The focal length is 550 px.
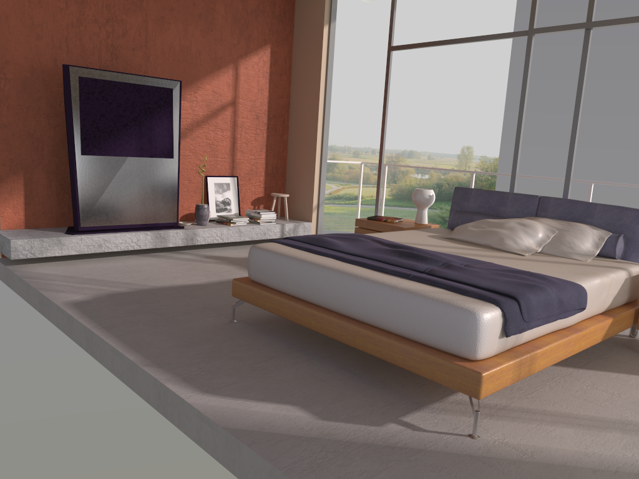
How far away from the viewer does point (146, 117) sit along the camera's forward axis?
18.6 feet

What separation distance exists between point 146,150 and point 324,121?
237cm

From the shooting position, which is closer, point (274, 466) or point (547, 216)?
point (274, 466)

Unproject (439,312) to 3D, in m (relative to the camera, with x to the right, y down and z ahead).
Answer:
(0.57, 0.35, 2.63)

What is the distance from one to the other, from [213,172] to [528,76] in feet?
12.2

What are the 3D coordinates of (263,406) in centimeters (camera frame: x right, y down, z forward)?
(-27, 80, 266)

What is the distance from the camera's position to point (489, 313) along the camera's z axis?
8.33 feet

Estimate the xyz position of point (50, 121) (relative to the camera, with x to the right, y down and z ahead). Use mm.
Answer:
(-2652, -1165, 5450)

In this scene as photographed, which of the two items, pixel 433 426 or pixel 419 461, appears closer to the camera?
pixel 419 461

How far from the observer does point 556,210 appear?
4.52 metres

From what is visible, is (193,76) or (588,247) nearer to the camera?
(588,247)

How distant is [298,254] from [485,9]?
75.8 feet

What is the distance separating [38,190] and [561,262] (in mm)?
4792

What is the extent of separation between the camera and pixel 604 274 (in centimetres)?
349

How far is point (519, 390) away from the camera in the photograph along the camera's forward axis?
3.03m

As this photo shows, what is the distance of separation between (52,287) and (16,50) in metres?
2.36

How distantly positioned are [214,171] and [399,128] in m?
18.1

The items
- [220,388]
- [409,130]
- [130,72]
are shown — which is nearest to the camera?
[220,388]

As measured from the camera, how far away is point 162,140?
229 inches

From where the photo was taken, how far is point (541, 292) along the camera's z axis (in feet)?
9.24

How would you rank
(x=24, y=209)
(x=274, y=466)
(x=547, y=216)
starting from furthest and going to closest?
(x=24, y=209) > (x=547, y=216) > (x=274, y=466)

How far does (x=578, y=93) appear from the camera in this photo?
15.7ft

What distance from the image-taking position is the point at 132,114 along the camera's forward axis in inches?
219
